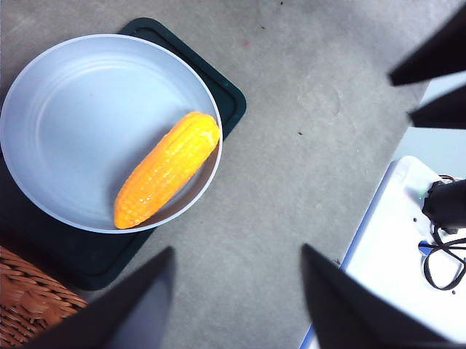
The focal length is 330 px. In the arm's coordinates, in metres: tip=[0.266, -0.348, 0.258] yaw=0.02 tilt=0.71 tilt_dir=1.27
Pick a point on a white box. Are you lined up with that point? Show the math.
White box: at (408, 233)
Where the gripper would land if it went straight down: (180, 272)
Gap right in the picture ≈ 0.294 m
Gap up in the picture ≈ 0.049 m
Picture right, in the arm's axes = (cos(yaw), sin(yaw)) = (cos(0.02), sin(0.02)) = (1.000, 0.020)
Picture up, in the arm's axes = (-sin(yaw), cos(yaw)) = (-0.020, 1.000)
Move = gap right * picture right + gap up * picture up = 0.294 * (1.000, 0.020) + 0.049 * (-0.020, 1.000) = (0.293, 0.055) m
New position = tip + move = (0.266, -0.348) + (0.293, 0.055) = (0.559, -0.293) m
Length of the move = sqrt(0.293^2 + 0.055^2) = 0.298 m
Lined up (within 0.02 m)? 0.298 >= 0.02, so no
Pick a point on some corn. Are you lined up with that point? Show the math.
Corn: at (168, 169)
Where the gripper would land if it went straight down: (180, 272)
Gap right in the picture ≈ -0.020 m
Gap up in the picture ≈ 0.088 m
Picture right, in the arm's axes = (cos(yaw), sin(yaw)) = (cos(0.02), sin(0.02)) = (1.000, 0.020)
Picture up, in the arm's axes = (-sin(yaw), cos(yaw)) = (-0.020, 1.000)
Move = gap right * picture right + gap up * picture up = -0.020 * (1.000, 0.020) + 0.088 * (-0.020, 1.000) = (-0.022, 0.088) m
New position = tip + move = (0.266, -0.348) + (-0.022, 0.088) = (0.244, -0.260) m
Length of the move = sqrt((-0.022)^2 + 0.088^2) = 0.091 m
Lined up (within 0.02 m)? 0.091 >= 0.02, so no
